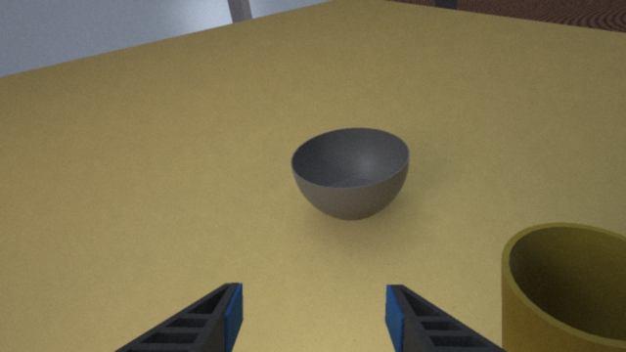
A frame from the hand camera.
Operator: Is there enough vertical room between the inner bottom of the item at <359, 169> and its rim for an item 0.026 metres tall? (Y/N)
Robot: Y.
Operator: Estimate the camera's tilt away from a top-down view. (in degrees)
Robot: 57
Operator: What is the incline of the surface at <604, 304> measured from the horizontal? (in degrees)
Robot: 83
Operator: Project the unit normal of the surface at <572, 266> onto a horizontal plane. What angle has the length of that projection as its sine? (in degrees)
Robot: 82
